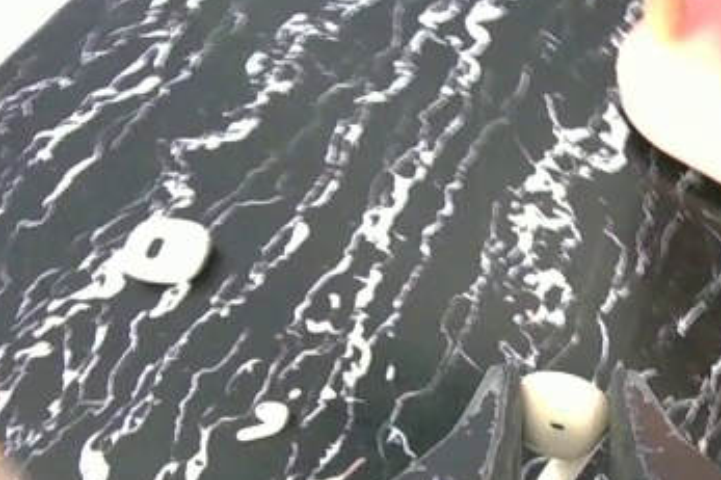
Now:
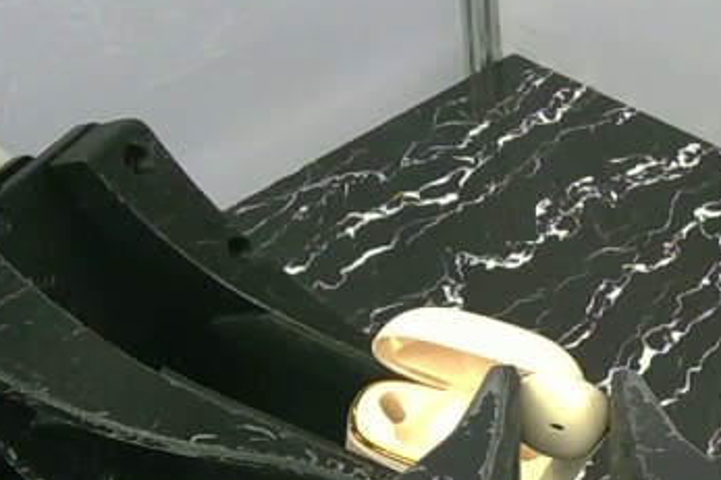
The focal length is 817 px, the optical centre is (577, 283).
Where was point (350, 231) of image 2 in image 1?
[43, 154]
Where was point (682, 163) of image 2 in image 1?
out of view
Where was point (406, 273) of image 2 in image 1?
[119, 181]
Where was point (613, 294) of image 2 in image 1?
[352, 133]
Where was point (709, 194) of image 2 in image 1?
out of view
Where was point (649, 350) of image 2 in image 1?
[401, 180]
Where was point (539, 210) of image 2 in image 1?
[251, 68]
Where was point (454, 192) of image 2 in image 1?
[151, 75]
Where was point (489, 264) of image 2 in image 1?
[210, 143]
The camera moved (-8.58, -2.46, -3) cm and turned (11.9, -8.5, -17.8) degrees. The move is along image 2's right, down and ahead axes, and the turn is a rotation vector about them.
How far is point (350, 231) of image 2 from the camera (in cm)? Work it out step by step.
Same point in image 1: (43, 154)
Lens distortion: too large to triangulate
Estimated depth ≈ 72.5 cm
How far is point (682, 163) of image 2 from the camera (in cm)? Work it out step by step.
Same point in image 1: out of view, so can't triangulate
Estimated depth ≈ 81.4 cm
